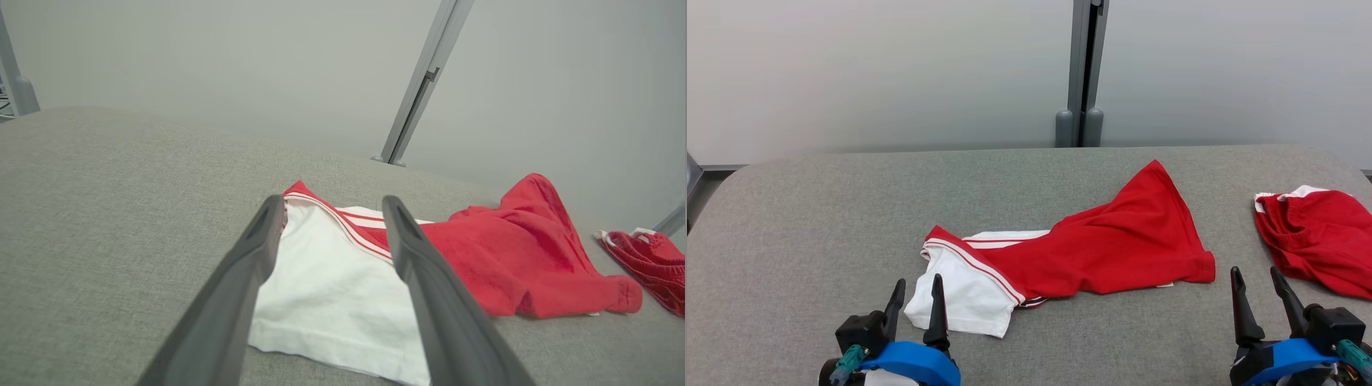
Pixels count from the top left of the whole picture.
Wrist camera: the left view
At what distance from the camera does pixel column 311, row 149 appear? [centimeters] 41.8
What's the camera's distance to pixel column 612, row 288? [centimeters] 26.5
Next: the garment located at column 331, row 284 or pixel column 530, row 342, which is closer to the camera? garment located at column 331, row 284
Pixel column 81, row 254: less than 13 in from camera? yes
